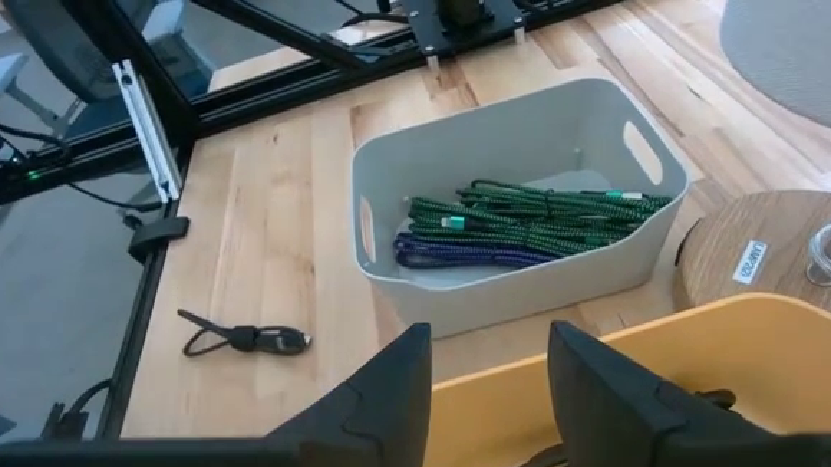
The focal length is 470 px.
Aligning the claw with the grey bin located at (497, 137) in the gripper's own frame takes 1.0in right and 0.8in up.
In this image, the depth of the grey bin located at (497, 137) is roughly 13.8in.
